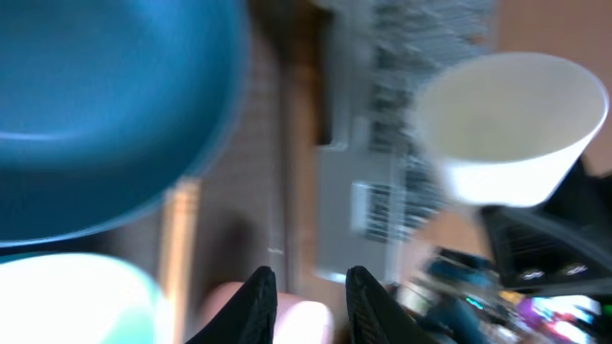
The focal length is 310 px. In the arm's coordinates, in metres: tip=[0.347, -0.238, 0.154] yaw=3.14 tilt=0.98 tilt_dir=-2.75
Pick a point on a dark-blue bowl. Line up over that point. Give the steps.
Dark-blue bowl: at (124, 70)
Spot straight below the gripper: (137, 220)
Gap right in the image ≈ 0.019 m (as if seen from straight overhead; perspective puts the point's pixel left of the landing spot)
Gap up in the image ≈ 0.082 m
Image right, in the arm's axes = (cos(yaw), sin(yaw)) = (cos(3.14), sin(3.14)) = (-1.000, 0.002)
Image up, in the arm's axes = (-sin(yaw), cos(yaw)) = (-0.002, -1.000)
Move = gap right · image right + gap up · image up = 0.019 · (-1.000, 0.002) + 0.082 · (-0.002, -1.000) = (-0.019, -0.082) m
Target = tip + move = (0.347, -0.238) + (-0.019, -0.082) = (0.328, -0.320) m
Distance to move = √((-0.019)² + (-0.082)²) = 0.084 m
Already lined up (within 0.02 m)? 0.084 ≥ 0.02, so no
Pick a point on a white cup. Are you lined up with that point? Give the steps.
White cup: at (509, 114)
Spot straight below the gripper: (137, 220)
Gap right in the image ≈ 0.103 m
Gap up in the image ≈ 0.055 m
Image right, in the arm's axes = (cos(yaw), sin(yaw)) = (cos(3.14), sin(3.14)) = (-1.000, 0.002)
Image up, in the arm's axes = (-sin(yaw), cos(yaw)) = (-0.002, -1.000)
Move = gap right · image right + gap up · image up = 0.103 · (-1.000, 0.002) + 0.055 · (-0.002, -1.000) = (-0.103, -0.055) m
Target = tip + move = (0.347, -0.238) + (-0.103, -0.055) = (0.244, -0.293) m
Distance to move = √((-0.103)² + (-0.055)²) = 0.117 m
Lined up (within 0.02 m)? 0.117 ≥ 0.02, so no
